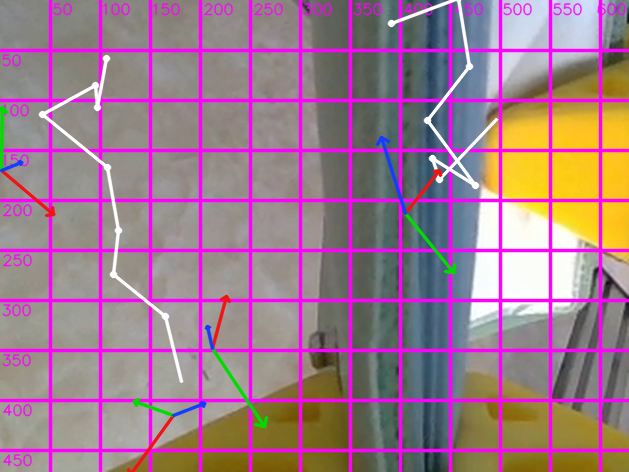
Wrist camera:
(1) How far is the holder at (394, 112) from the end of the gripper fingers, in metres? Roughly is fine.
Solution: 0.05
